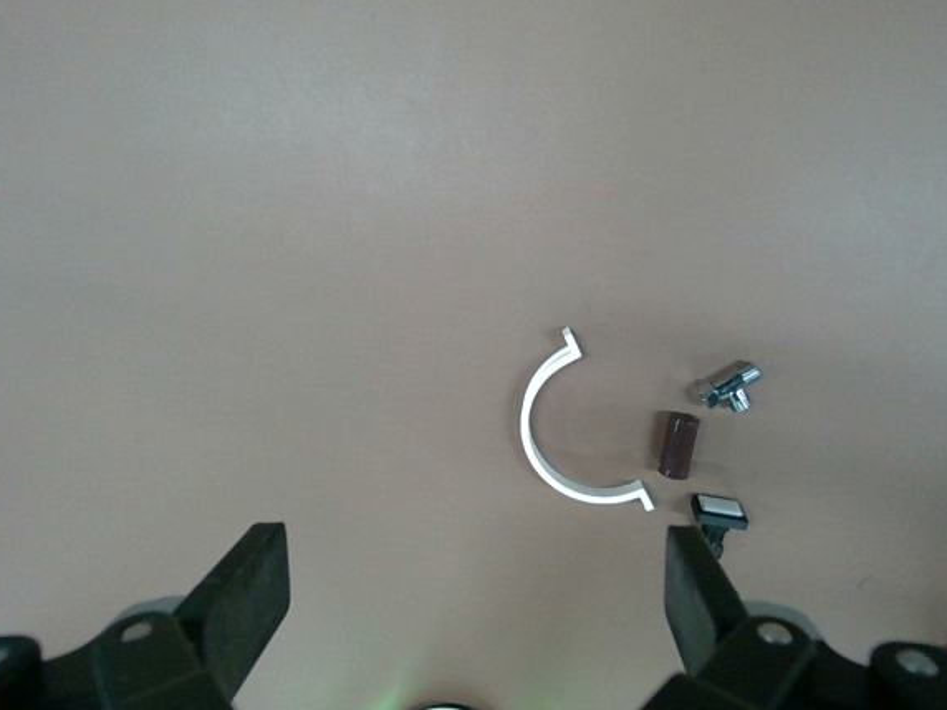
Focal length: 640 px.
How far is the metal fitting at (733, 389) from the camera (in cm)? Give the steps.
Real size ≈ 5.8 cm
Opposite edges: (707, 405), (760, 374)
Size in the image = √((760 - 707)² + (405 - 374)²) = 61 px
Depth = focal length · real size / size in the image = 640 · 5.8 / 61 = 60.9 cm
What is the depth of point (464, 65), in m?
0.598
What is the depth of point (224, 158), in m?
0.621
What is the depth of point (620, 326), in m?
0.632
